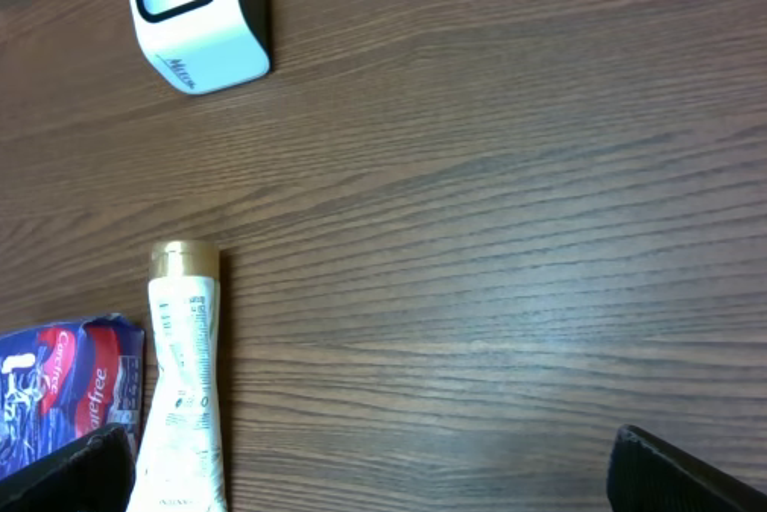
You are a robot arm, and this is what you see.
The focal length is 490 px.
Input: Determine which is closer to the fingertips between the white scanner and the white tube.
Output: The white tube
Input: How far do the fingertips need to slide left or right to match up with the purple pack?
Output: Left 20.8 centimeters
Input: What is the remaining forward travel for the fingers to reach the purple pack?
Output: ~19.8 centimeters
